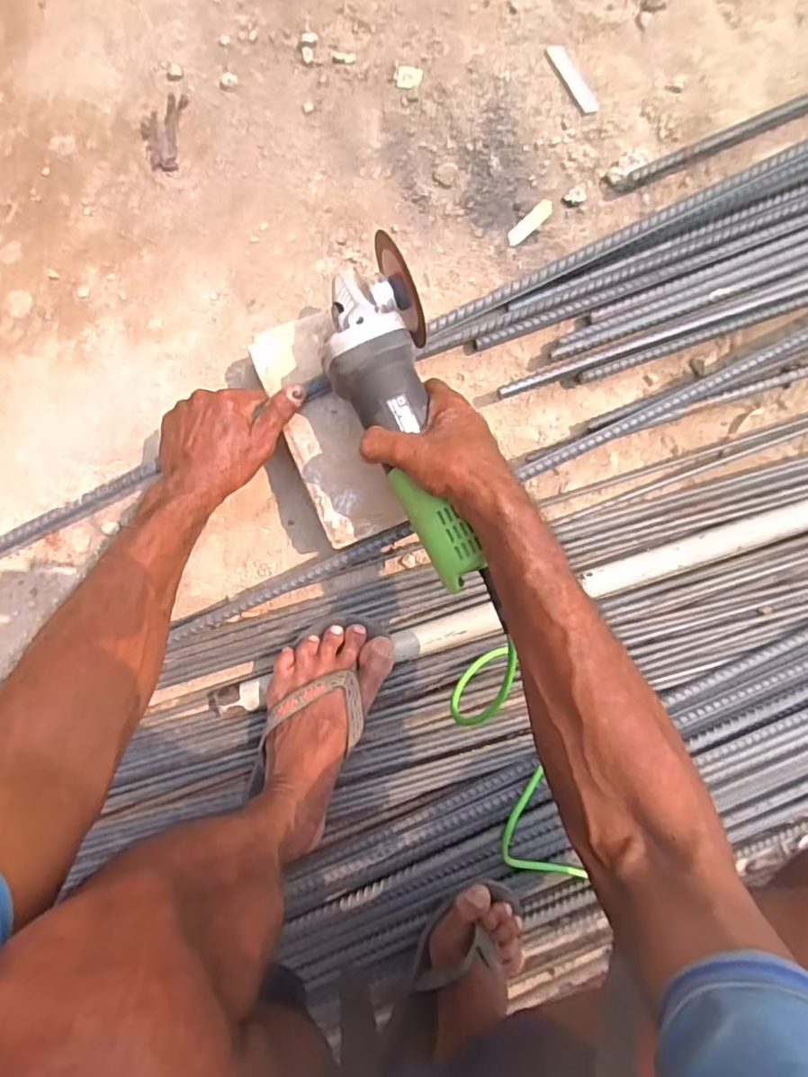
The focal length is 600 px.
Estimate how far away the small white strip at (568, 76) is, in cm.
59.0
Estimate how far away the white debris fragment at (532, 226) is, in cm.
61.2
